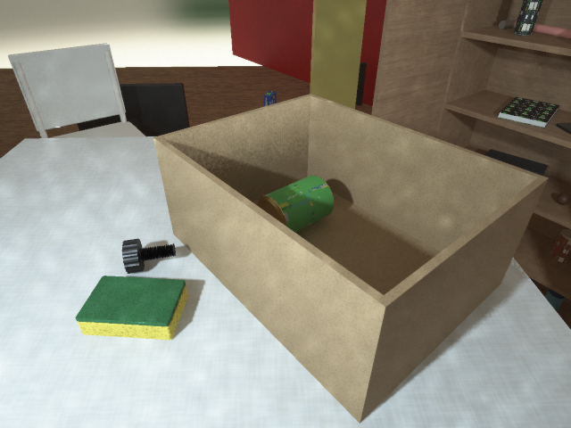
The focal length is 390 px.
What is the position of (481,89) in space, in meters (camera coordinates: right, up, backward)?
(0.788, 0.501, -1.551)

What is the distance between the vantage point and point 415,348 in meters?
0.393

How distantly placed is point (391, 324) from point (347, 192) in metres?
0.415

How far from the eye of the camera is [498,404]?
0.399 meters

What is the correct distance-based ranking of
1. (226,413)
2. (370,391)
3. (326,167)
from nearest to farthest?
(370,391)
(226,413)
(326,167)

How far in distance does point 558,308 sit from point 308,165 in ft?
4.714

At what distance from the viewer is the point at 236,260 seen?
1.541 feet

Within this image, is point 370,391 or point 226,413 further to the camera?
point 226,413

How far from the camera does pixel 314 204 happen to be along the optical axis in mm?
603

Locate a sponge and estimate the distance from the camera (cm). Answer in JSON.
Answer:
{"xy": [134, 308], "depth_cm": 46.4}

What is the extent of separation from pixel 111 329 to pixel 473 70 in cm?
150.8

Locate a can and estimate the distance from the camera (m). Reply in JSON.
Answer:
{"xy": [300, 202], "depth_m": 0.589}

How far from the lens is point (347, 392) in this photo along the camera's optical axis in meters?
0.379

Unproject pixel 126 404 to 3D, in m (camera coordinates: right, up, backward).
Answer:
(-0.165, -0.197, -0.398)

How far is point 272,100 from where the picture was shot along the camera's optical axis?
2.013 m

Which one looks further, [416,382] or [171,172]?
[171,172]

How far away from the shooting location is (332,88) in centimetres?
222.4

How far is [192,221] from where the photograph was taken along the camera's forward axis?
0.541m

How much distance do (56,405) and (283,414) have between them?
0.234 m

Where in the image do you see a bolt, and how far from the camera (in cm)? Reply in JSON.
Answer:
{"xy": [140, 254], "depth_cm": 54.5}
